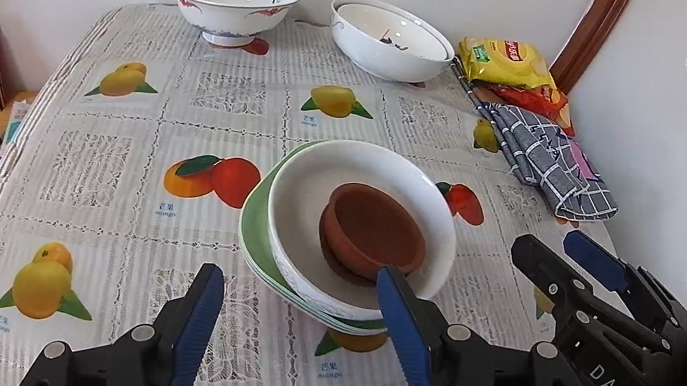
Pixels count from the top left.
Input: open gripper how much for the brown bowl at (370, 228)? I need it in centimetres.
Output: 6.7 cm.
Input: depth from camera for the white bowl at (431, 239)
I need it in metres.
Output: 0.204 m.
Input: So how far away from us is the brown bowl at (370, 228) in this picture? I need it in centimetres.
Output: 20.2 cm.
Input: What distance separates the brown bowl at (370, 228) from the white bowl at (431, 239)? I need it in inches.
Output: 1.8 in.
